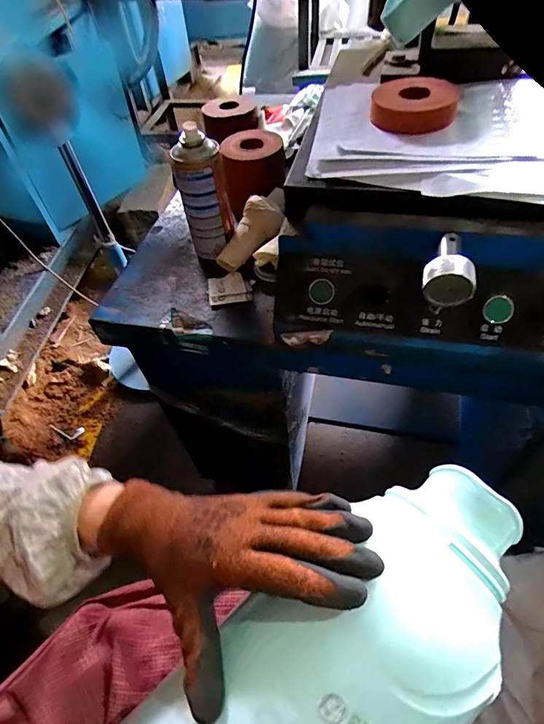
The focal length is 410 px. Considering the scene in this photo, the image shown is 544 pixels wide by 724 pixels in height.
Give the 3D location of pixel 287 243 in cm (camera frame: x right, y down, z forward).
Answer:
(1.8, -13.4, 45.8)

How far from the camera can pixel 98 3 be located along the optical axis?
1.297 meters

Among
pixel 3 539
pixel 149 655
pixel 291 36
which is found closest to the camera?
pixel 3 539

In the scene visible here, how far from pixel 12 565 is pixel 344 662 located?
222 millimetres

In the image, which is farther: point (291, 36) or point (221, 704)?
point (291, 36)

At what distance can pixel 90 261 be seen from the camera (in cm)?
156.4

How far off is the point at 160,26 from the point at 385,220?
6.498 feet

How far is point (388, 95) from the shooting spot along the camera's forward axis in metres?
0.485

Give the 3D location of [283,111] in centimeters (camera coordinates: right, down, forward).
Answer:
(2.5, -56.0, 90.6)

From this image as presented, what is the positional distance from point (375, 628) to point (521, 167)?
432 millimetres

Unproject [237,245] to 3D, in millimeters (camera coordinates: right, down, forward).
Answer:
(-51, -172, 601)

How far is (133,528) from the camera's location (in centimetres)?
28.1

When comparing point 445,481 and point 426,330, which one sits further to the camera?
point 426,330

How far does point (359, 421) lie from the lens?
3.603 feet

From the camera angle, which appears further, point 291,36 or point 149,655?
point 291,36

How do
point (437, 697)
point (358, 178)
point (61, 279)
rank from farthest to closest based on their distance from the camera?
point (61, 279), point (358, 178), point (437, 697)

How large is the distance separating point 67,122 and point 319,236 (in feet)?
3.183

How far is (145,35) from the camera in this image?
1.693 m

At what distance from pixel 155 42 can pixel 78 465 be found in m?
2.136

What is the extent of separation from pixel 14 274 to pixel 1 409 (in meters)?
0.450

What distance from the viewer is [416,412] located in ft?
3.366

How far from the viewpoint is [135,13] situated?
157.8 centimetres

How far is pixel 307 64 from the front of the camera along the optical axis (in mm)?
1522
